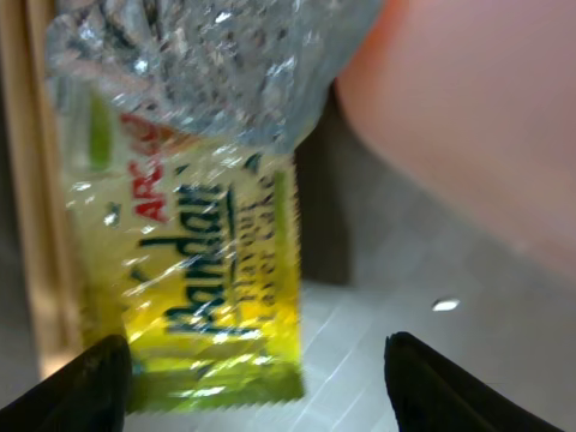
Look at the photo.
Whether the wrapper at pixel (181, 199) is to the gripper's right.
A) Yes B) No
B) No
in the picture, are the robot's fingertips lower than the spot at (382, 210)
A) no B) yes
B) yes
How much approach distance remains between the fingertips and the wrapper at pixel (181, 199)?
1.1 centimetres
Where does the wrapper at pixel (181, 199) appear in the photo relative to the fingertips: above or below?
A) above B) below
A) above
